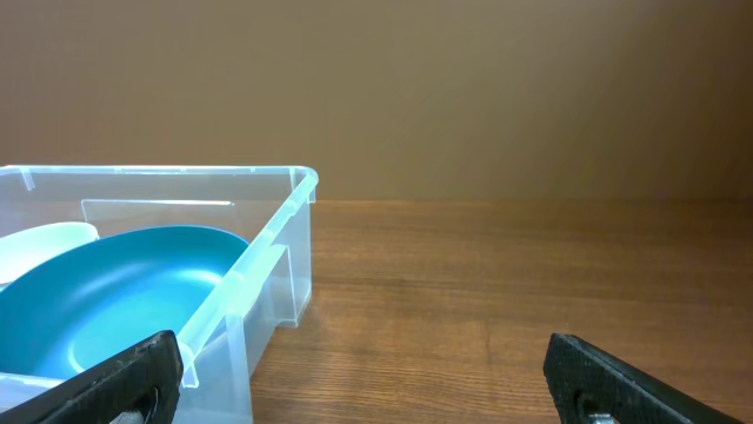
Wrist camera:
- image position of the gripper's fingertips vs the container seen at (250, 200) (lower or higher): lower
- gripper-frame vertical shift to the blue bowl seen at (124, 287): down: 0.151m
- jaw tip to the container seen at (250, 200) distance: 0.336m
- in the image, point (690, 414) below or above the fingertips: below
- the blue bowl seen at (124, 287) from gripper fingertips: 0.369m
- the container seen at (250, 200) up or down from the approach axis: down
